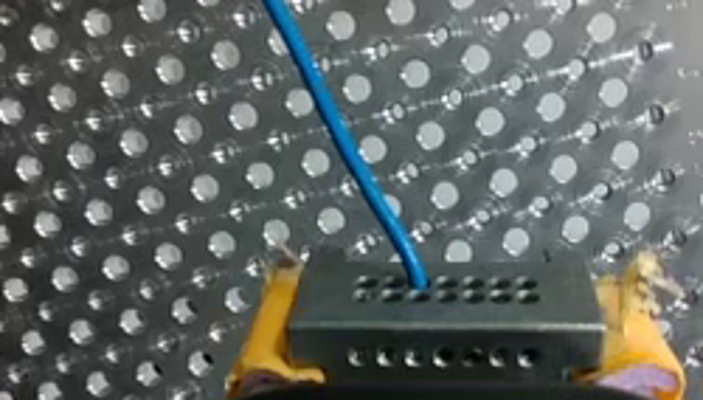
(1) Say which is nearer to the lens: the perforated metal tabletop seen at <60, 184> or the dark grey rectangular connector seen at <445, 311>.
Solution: Should be the dark grey rectangular connector.
